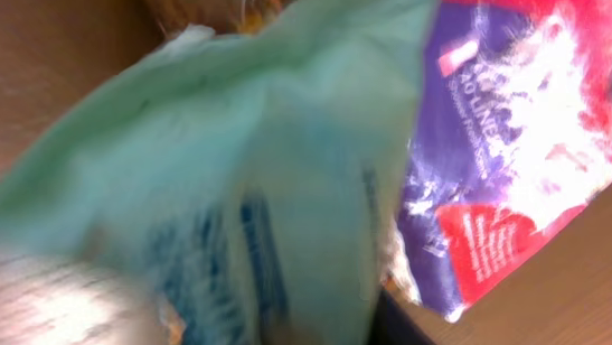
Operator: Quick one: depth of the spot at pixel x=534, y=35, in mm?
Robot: The distance between the lens and the spot at pixel x=534, y=35 is 121 mm.
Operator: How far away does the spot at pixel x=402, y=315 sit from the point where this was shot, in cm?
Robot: The camera is separated from the spot at pixel x=402, y=315 by 6.9 cm.
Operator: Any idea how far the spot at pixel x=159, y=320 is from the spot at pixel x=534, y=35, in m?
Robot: Taking depth into account, the spot at pixel x=159, y=320 and the spot at pixel x=534, y=35 are 0.180 m apart.
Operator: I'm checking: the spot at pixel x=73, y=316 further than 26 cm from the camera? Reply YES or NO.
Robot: NO
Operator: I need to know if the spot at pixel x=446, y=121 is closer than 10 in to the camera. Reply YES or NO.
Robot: YES
